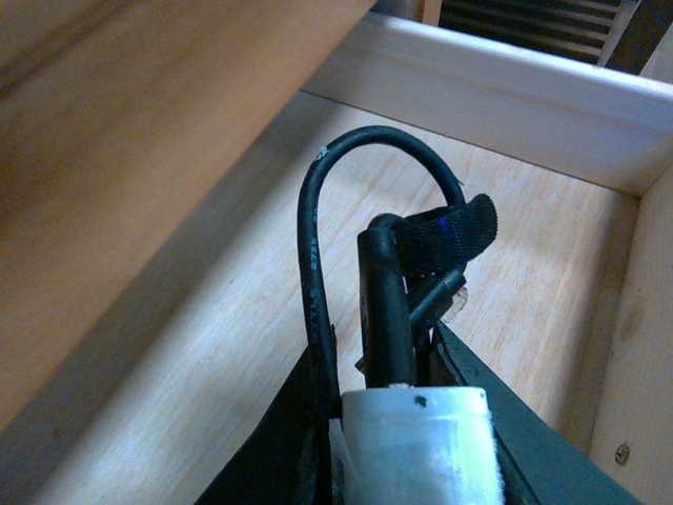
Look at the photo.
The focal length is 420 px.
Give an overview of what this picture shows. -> A looped black cable, bundled with a dark strap, is seen above a pale wooden, box-like space with raised sides. A white piece and dark gripper parts come in from the bottom edge, and a blurry wooden surface fills the upper left.
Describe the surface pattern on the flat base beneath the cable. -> It has a pale wood grain with faint streaks.
How much distance separates the camera from the spot at (568, 386)? -> Estimated at 21.2 cm.
How far away does the honey-coloured wooden drawer at (495, 100) sit from the point where this was shot? -> I'd estimate 25.8 cm.
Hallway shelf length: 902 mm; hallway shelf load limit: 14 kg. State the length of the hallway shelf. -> The hallway shelf is 902 mm long.
Judging from the image, how far is the spot at (129, 112) from the honey-coloured wooden drawer at (495, 100)? -> It's about 22.9 cm.
